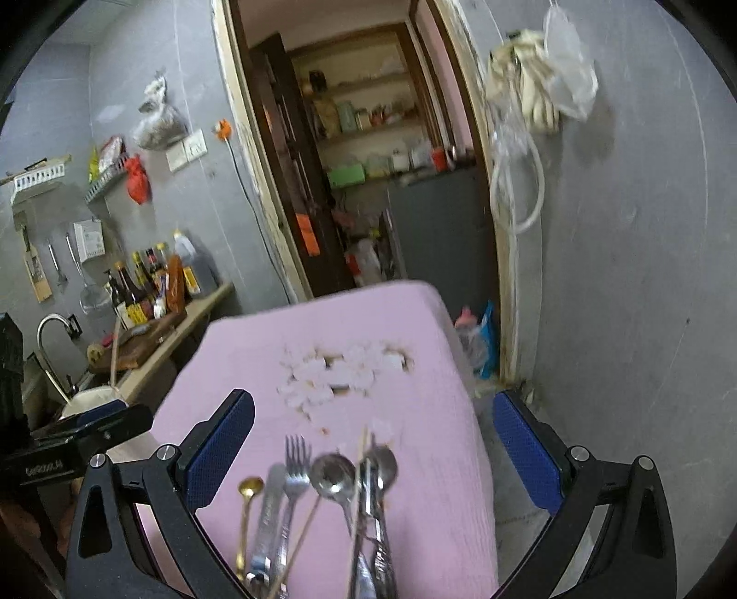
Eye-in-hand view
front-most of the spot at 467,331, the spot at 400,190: The spot at 400,190
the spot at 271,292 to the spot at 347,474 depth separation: 727 millimetres
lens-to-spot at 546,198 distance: 664 millimetres
